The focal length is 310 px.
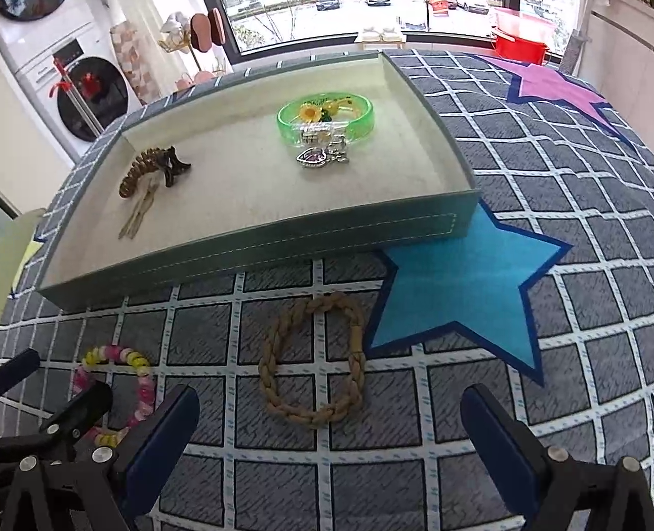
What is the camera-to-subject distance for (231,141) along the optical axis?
0.795ft

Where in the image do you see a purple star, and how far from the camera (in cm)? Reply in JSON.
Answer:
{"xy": [555, 86], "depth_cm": 25.7}

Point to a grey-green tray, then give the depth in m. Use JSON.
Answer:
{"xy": [256, 253], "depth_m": 0.152}

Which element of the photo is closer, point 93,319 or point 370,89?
point 93,319

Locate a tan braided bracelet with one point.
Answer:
(315, 359)

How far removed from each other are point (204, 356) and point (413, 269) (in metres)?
0.113

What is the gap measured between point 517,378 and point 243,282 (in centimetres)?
14.4

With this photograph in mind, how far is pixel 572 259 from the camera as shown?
5.39 inches

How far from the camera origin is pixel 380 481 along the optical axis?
99 millimetres

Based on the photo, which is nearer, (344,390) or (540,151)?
(344,390)

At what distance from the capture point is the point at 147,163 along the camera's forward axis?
8.82 inches

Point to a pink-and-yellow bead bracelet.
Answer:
(120, 389)

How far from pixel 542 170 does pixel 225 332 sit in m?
0.233

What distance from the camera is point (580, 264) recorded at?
0.442 ft

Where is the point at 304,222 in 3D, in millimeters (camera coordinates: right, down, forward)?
(-10, -19, 135)

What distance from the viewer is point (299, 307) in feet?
0.483

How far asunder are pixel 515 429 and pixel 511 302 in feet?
0.263

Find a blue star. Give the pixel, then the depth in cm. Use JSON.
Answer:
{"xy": [464, 288], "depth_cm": 14.0}

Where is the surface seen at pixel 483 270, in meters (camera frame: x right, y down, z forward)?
(0.079, 0.001, 0.143)

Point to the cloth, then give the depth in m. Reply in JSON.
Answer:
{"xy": [378, 485], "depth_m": 0.098}

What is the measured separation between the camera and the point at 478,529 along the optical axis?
0.259ft

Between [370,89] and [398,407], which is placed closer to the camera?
[398,407]

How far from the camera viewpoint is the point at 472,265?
14.6cm
